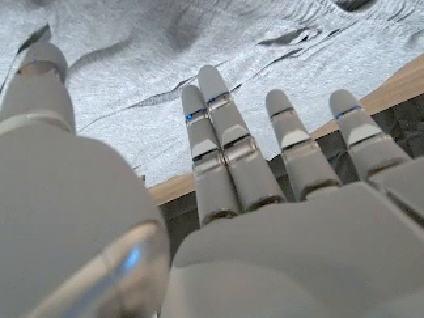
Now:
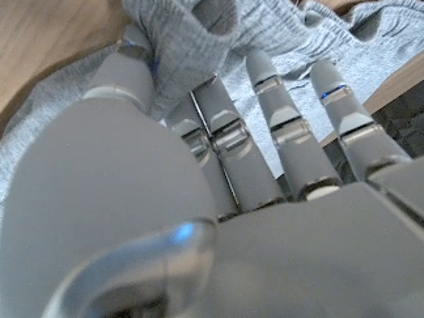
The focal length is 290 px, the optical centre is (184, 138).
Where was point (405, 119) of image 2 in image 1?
[412, 122]
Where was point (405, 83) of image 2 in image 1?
[421, 83]
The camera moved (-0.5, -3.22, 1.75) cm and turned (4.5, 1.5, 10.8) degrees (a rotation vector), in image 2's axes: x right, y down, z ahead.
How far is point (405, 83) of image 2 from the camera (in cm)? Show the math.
Same point in image 1: (421, 83)
Lens distortion: small, but non-square pixels can throw off triangulation
Depth by eye ≈ 49.7 cm
